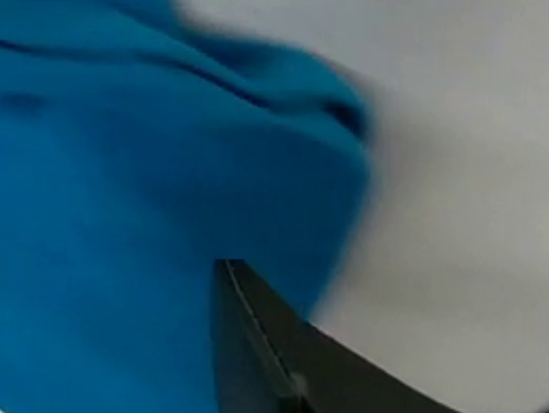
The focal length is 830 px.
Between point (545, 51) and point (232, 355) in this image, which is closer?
point (232, 355)

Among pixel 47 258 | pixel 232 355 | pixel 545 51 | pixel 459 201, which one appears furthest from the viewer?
pixel 47 258

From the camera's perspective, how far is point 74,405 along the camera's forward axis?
26.0 cm

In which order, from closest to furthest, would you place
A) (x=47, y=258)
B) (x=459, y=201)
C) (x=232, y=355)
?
(x=232, y=355) < (x=459, y=201) < (x=47, y=258)

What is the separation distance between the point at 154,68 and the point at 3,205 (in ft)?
0.22

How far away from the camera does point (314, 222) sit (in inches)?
8.41

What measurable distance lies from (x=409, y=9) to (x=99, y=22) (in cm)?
7.0

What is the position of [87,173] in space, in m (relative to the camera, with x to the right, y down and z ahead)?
(-0.050, -0.009, 0.217)

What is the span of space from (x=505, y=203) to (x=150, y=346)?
0.11 meters

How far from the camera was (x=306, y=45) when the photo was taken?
192mm

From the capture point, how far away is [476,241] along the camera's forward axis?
0.21m

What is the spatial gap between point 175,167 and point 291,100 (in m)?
0.04

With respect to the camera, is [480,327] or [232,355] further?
[480,327]

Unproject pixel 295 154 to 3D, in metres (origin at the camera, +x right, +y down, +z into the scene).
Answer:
(0.005, -0.013, 0.204)

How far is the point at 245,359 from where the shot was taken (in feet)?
0.36

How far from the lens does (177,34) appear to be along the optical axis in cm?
19.4

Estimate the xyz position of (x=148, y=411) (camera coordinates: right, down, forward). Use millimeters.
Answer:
(-40, 64, 255)

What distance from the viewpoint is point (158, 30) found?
0.19 metres

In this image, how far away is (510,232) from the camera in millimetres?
208

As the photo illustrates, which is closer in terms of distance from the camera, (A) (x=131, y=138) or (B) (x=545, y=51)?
(B) (x=545, y=51)

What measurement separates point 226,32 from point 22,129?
62 mm

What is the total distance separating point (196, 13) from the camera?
7.55 inches

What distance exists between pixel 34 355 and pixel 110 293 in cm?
3.8
